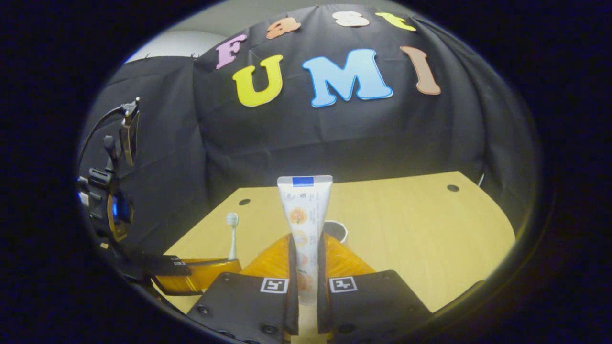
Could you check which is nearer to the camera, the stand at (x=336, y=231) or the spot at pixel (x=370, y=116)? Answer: The nearer one is the stand at (x=336, y=231).
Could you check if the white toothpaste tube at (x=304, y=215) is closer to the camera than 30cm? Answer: Yes
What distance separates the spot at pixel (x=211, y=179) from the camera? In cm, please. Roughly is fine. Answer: That's 81cm.
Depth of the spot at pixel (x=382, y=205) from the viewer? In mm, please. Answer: About 374mm from the camera.
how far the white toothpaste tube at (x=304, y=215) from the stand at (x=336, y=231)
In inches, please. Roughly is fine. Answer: I get 6in.
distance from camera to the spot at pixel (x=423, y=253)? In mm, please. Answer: 186mm from the camera.
